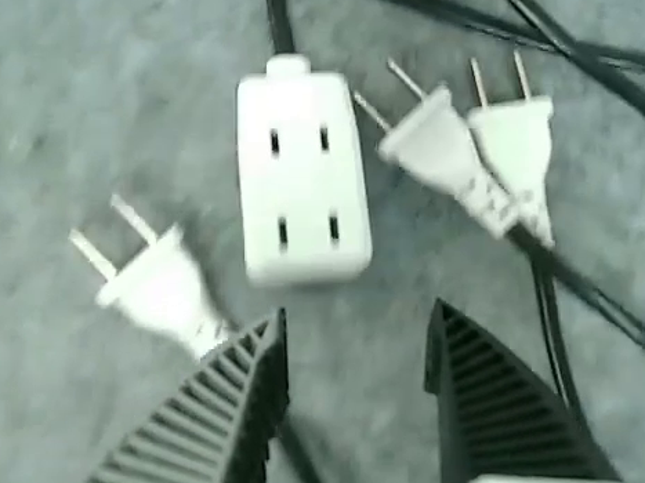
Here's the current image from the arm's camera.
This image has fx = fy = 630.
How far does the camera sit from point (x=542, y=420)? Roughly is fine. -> 0.09 meters
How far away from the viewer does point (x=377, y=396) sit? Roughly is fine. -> 0.16 meters
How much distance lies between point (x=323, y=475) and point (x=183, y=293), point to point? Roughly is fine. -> 0.06 meters
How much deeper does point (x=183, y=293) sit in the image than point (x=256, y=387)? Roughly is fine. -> 0.05 meters
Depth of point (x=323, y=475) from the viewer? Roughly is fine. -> 0.16 meters
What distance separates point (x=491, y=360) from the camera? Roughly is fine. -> 0.10 meters
